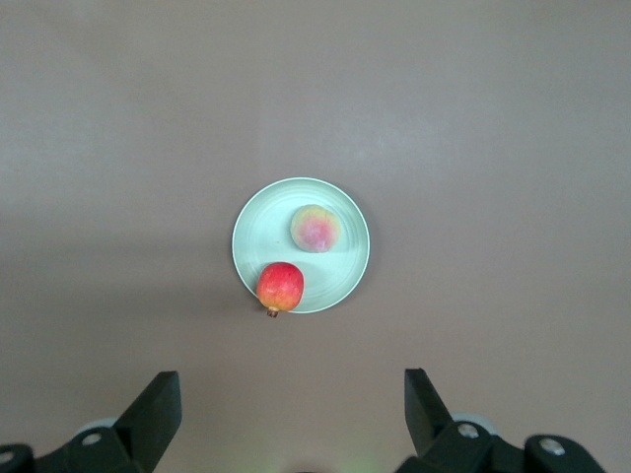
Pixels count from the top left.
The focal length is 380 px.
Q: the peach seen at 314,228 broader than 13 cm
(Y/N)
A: N
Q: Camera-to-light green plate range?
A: Around 64.2 cm.
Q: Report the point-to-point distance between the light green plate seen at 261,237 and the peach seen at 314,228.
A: Looks like 10.4 cm.
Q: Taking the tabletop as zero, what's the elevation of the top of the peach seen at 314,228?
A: Its top is 5.6 cm up.
